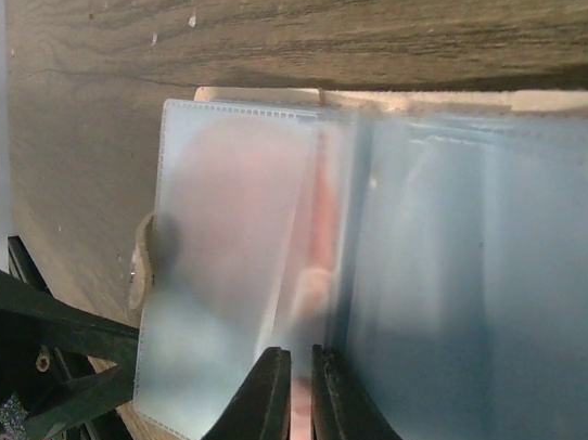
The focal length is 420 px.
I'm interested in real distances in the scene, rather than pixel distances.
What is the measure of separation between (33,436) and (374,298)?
141mm

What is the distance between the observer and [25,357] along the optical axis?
0.487 feet

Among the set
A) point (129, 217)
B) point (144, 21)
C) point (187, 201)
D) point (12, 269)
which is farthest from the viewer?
point (12, 269)

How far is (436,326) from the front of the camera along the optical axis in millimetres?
71

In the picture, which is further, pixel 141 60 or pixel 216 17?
pixel 141 60

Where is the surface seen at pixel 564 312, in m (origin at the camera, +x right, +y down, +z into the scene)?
(0.037, 0.013, 0.057)

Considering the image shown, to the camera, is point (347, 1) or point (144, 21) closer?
point (347, 1)

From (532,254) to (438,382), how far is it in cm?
2.7

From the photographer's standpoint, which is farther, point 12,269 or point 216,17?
point 12,269

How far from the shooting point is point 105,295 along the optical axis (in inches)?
9.46

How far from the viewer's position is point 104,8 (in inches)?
8.40

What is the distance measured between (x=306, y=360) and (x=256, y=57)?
0.264 feet

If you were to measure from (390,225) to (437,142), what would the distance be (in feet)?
0.055

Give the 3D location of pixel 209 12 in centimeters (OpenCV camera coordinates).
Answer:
(-2.7, -6.7, 13.5)

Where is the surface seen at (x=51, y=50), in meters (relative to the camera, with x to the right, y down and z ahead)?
(-0.180, -0.126, 0.312)

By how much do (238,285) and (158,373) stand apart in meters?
0.042

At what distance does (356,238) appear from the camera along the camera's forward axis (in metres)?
0.083

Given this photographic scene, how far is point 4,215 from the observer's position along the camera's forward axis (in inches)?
23.17

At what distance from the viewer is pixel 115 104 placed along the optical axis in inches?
8.21

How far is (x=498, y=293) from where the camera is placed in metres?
0.064

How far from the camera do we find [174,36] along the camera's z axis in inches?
6.10

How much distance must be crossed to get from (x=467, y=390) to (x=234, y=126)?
7.6 cm

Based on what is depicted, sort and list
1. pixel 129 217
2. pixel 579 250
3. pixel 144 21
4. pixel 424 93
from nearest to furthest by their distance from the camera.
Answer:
pixel 579 250 → pixel 424 93 → pixel 144 21 → pixel 129 217
